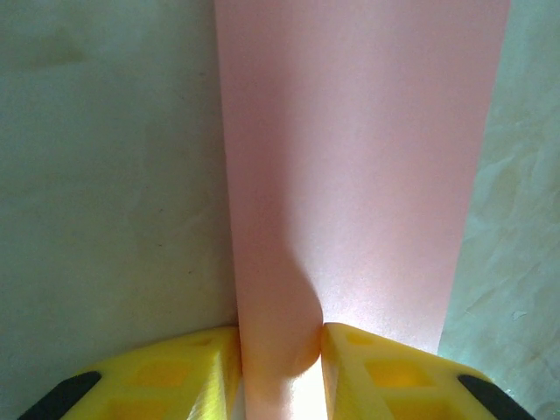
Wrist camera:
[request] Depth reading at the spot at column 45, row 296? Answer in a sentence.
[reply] I'd say 6.4 cm.
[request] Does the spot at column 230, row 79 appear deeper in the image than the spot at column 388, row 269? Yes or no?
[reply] No
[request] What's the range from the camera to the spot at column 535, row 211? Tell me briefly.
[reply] Roughly 14.9 cm.
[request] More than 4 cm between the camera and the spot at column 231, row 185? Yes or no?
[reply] Yes
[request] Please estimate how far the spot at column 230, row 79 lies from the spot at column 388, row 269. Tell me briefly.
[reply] Around 7.7 cm, point to point.
